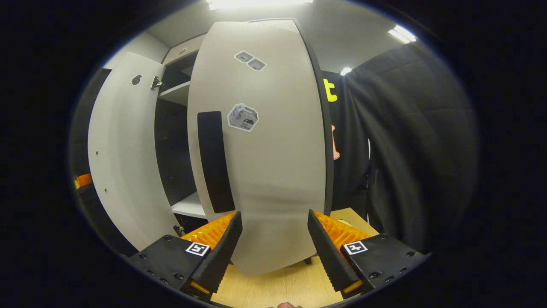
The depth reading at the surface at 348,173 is 1.001 m.
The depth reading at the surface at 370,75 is 0.688 m.
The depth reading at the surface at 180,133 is 0.490 m.
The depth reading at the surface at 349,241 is 0.074 m.
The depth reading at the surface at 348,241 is 0.073 m.
